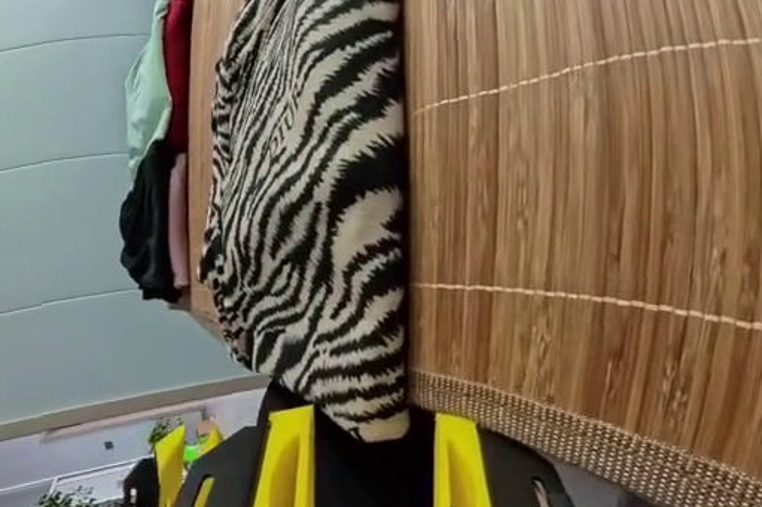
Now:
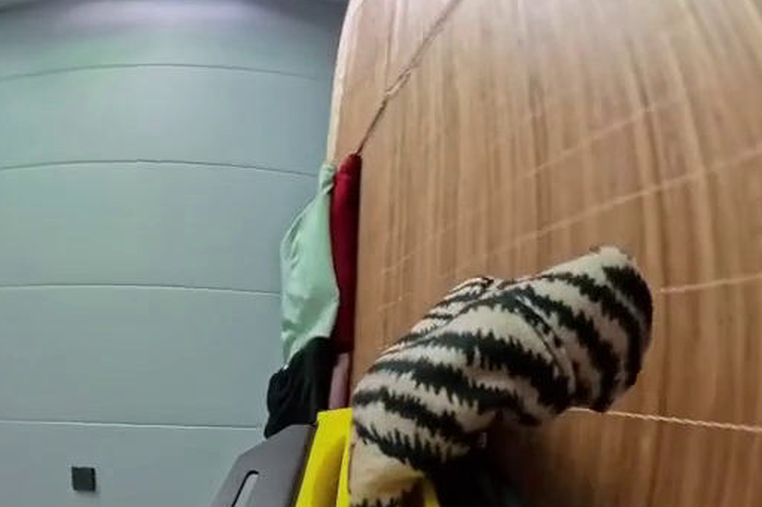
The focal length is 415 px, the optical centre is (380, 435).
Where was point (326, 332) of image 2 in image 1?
[161, 134]
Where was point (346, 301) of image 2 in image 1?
[179, 105]
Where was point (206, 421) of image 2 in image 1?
[80, 291]
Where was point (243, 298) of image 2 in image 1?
[103, 161]
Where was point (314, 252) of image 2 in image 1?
[151, 73]
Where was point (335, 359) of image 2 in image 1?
[172, 160]
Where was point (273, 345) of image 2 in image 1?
hidden
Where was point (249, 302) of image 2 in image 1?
[109, 165]
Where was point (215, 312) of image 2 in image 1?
[76, 181]
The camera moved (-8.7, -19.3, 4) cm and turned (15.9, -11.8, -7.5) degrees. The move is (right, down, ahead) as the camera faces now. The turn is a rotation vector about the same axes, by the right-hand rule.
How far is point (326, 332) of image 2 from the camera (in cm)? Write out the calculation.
Match in image 1: (161, 134)
Lens distortion: too large to triangulate
Depth by eye ≈ 67.3 cm
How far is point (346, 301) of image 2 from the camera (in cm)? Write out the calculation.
Match in image 1: (179, 105)
Lens distortion: too large to triangulate
Depth by eye ≈ 67.8 cm
